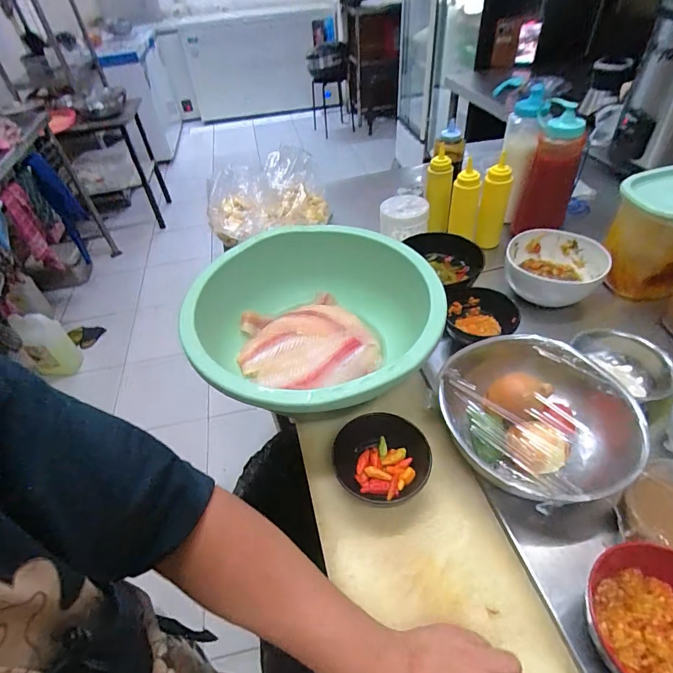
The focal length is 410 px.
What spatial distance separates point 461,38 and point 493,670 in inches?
87.40

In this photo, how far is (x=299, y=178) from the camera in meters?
0.765

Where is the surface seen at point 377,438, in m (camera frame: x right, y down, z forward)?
(0.050, 0.125, 0.507)

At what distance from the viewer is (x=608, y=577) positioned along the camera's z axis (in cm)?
38.8

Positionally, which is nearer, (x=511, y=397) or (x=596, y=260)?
(x=511, y=397)

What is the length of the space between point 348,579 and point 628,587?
25.8cm

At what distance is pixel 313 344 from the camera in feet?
2.013

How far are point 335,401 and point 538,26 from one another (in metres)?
1.751

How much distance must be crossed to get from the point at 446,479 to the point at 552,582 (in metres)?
0.138

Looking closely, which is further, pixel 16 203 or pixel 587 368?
pixel 16 203

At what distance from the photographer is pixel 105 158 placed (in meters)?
2.412

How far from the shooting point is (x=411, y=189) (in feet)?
2.588

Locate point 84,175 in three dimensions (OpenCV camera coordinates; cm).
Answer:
(-150.0, -95.5, 240.8)

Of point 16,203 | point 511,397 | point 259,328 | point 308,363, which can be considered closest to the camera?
point 511,397

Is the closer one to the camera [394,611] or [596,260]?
[394,611]

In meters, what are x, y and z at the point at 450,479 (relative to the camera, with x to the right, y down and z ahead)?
(0.136, 0.171, 0.497)

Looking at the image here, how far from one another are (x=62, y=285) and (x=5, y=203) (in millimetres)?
810

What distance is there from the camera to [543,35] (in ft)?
4.914

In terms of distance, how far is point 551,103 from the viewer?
0.704 m

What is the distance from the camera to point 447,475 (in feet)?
1.638

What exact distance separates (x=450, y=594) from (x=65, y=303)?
2637 millimetres

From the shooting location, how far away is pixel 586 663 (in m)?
0.372

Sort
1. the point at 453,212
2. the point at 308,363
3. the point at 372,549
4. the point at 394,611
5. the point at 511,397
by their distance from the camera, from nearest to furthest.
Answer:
the point at 394,611 < the point at 372,549 < the point at 511,397 < the point at 308,363 < the point at 453,212
